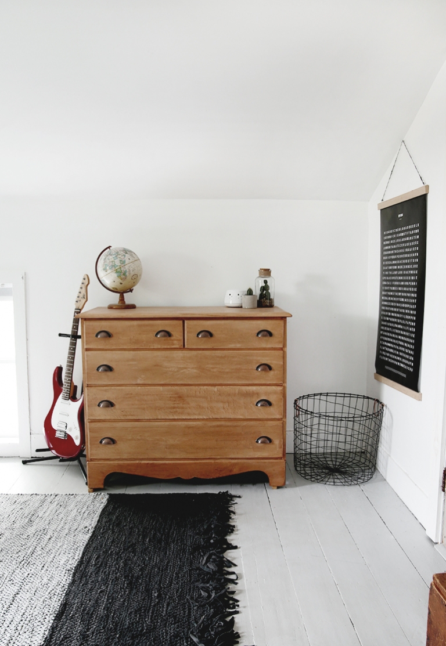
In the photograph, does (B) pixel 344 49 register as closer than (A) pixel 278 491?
Yes

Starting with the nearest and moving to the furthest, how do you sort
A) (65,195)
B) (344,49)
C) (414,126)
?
(344,49) < (414,126) < (65,195)

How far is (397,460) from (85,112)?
7.95ft

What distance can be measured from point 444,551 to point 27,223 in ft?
9.34

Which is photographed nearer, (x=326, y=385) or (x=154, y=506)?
(x=154, y=506)

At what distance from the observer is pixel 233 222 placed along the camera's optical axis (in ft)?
9.56

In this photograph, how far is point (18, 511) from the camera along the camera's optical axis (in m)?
2.30

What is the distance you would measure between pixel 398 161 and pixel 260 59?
3.25 feet

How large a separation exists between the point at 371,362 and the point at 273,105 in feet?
5.40

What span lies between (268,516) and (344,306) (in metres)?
1.41

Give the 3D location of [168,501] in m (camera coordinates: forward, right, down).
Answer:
(2.38, -0.29, 0.93)

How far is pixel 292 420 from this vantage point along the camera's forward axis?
10.0 ft

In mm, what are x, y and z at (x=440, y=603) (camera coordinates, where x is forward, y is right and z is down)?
(1047, 496, 642)

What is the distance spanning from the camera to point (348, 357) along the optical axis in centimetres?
302

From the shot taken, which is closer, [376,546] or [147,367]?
[376,546]

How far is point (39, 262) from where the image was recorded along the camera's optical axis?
2.89 metres

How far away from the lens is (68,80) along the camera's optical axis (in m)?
2.06

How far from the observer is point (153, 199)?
9.45 feet

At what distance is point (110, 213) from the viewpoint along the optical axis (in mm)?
2881

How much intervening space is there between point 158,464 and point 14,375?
4.03ft

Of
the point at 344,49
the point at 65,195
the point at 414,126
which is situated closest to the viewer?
the point at 344,49

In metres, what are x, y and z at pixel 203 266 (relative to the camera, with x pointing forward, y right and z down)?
(2.92, -0.12, -0.36)

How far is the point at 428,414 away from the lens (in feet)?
7.03
